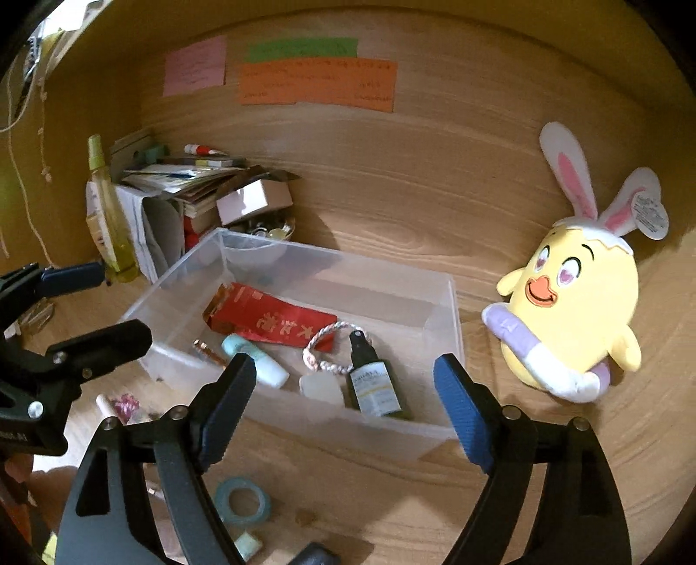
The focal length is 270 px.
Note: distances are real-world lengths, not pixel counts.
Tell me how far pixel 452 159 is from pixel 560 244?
150 millimetres

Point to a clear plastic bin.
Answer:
(440, 300)

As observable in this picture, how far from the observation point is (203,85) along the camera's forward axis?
27.7 cm

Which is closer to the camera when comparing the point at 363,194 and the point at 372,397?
the point at 372,397

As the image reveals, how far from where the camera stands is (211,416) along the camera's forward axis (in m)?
0.067

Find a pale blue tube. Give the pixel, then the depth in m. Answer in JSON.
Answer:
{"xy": [269, 370], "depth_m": 0.216}

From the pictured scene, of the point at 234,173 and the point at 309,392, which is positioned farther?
the point at 234,173

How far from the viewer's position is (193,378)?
167 millimetres

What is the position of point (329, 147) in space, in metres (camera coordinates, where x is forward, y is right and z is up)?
(0.297, -0.017, 0.173)

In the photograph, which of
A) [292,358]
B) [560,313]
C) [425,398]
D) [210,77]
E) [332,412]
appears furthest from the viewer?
[210,77]

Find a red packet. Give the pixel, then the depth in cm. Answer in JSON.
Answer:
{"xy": [270, 320], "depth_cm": 26.5}

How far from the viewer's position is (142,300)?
17.8cm

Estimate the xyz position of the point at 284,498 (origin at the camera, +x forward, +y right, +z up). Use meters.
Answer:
(0.147, -0.043, -0.152)

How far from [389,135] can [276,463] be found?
339 millimetres

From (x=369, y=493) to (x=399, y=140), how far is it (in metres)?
0.341

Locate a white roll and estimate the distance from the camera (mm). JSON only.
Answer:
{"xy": [322, 387], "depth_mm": 187}

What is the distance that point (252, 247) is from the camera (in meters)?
0.278

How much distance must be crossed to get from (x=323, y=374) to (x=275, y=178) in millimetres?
244

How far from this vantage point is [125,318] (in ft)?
0.528

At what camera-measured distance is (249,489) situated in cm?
14.8

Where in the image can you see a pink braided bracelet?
[324, 348]

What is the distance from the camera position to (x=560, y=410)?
204 millimetres

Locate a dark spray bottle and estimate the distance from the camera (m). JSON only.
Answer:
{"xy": [374, 383], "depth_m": 0.189}
